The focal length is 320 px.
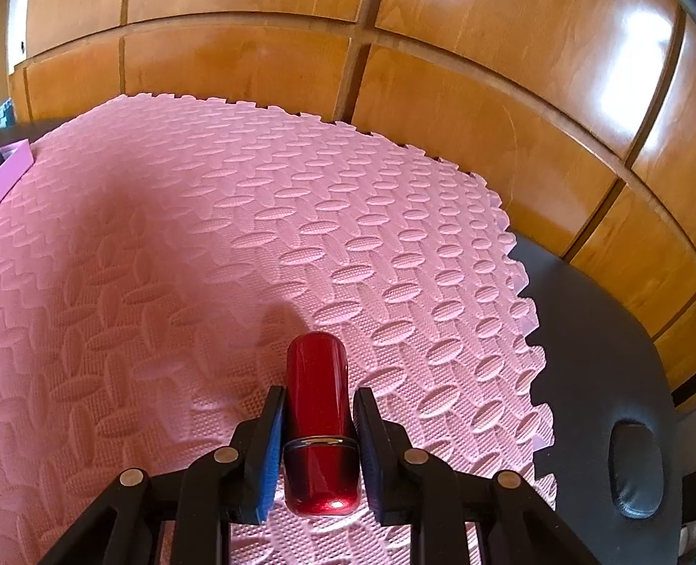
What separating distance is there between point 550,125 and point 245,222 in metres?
0.374

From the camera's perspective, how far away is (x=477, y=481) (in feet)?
0.227

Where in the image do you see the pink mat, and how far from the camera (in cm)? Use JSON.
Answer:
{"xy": [174, 288], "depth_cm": 14.4}

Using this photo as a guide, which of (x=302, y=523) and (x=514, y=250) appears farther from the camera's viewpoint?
(x=514, y=250)

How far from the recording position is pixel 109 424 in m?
0.089

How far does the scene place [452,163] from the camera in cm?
37.0

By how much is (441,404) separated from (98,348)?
16.8 centimetres

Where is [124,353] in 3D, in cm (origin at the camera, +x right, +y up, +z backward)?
(-10.1, -3.0, -11.3)

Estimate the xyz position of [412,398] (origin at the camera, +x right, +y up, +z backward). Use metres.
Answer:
(0.031, -0.054, -0.139)

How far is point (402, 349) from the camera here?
6.21 inches

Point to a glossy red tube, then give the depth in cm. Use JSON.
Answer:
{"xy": [318, 416], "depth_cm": 9.7}

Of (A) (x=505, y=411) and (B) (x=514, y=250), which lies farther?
(B) (x=514, y=250)

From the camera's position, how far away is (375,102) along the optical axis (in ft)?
1.119

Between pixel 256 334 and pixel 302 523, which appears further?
pixel 256 334

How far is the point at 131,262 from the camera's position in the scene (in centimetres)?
14.7

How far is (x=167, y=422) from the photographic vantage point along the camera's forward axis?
10.1 centimetres

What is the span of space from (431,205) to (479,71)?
0.650 ft

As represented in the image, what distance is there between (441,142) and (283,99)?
0.685 feet

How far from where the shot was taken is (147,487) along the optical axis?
5.4 cm
